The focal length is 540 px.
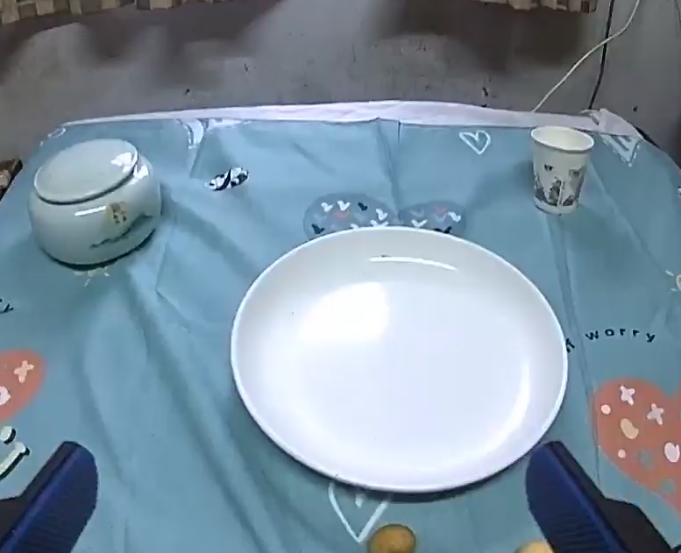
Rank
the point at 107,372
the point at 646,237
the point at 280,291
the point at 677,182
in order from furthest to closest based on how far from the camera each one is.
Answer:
the point at 677,182, the point at 646,237, the point at 280,291, the point at 107,372

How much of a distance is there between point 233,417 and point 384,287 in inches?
6.90

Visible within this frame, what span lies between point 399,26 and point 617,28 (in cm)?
53.9

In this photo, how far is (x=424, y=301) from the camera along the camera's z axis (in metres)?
0.46

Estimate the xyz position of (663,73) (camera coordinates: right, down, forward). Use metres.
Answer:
(0.843, -0.529, 1.143)

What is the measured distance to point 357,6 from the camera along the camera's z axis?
1046mm

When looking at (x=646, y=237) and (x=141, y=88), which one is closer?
(x=646, y=237)

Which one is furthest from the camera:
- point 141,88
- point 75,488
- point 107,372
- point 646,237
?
point 141,88

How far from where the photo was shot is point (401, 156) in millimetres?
632

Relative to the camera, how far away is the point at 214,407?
14.60 inches

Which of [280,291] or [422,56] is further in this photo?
[422,56]

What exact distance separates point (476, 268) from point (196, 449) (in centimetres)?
27.7

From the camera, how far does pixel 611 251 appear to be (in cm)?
52.0

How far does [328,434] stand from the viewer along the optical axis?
0.36 meters

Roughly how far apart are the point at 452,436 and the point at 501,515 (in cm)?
6.8

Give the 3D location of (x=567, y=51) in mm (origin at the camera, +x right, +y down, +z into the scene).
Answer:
(546, -537, 1126)

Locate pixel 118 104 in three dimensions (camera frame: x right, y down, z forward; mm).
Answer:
(-507, -402, 1127)

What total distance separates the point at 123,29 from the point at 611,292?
1.06 m

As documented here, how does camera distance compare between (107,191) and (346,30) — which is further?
(346,30)

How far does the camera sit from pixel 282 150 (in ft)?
2.08

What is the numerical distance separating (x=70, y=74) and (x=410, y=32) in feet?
2.52

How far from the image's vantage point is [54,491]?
0.272ft

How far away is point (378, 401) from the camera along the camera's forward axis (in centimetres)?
38.4
